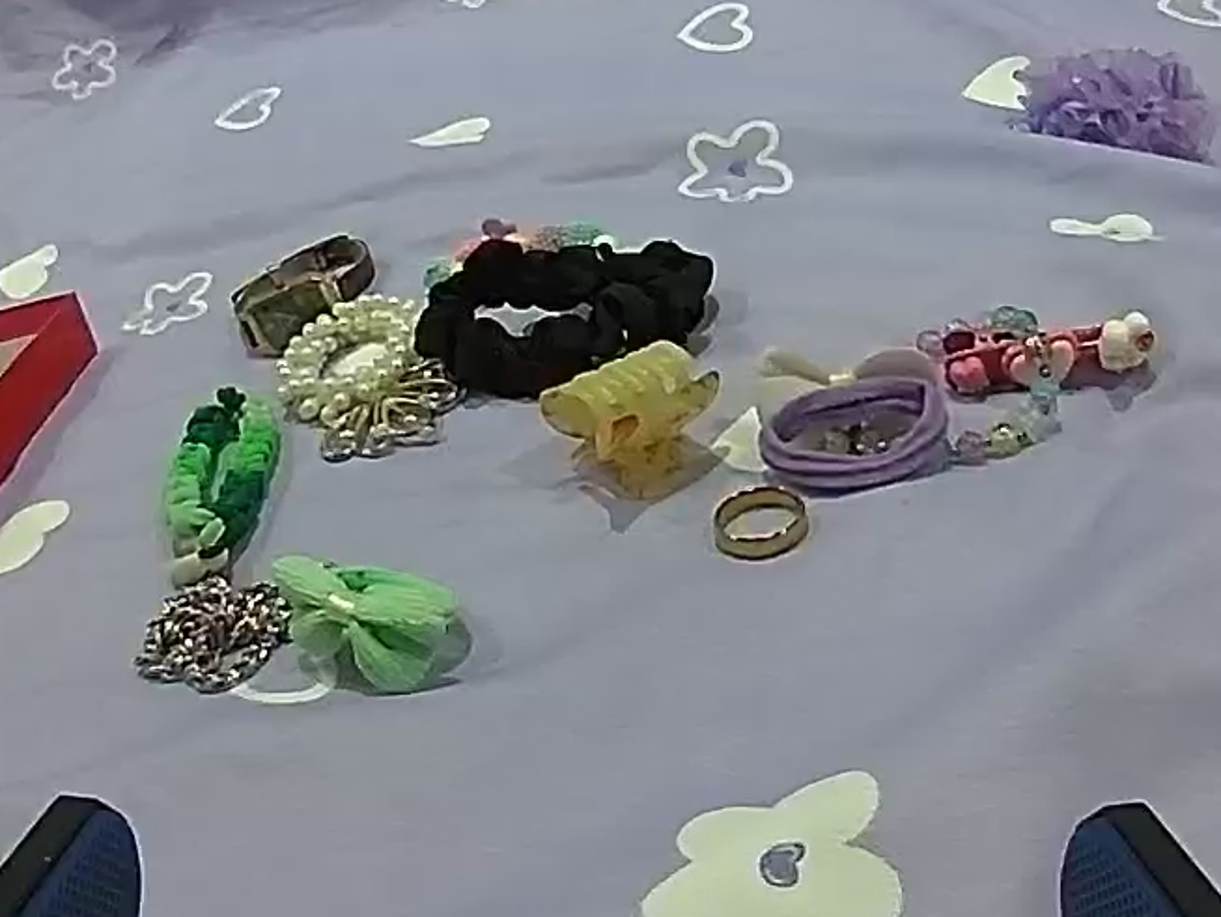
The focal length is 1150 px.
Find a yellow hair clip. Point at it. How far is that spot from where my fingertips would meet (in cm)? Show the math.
Where the fingertips would meet: pixel (601, 798), depth: about 12.9 cm
Yellow hair clip: pixel (624, 408), depth: about 29.5 cm
Forward = object depth - fingertip depth = 29.5 - 12.9 = 16.6 cm
Right of the fingertips: about 0.7 cm
Down from the fingertips: about -5.5 cm
Straight-line distance = sqrt(forward^2 + right^2 + down^2) = sqrt(16.6^2 + 0.7^2 + (-5.5)^2) = 17.5 cm
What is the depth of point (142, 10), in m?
0.614
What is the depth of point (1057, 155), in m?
0.378
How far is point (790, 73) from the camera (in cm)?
49.2
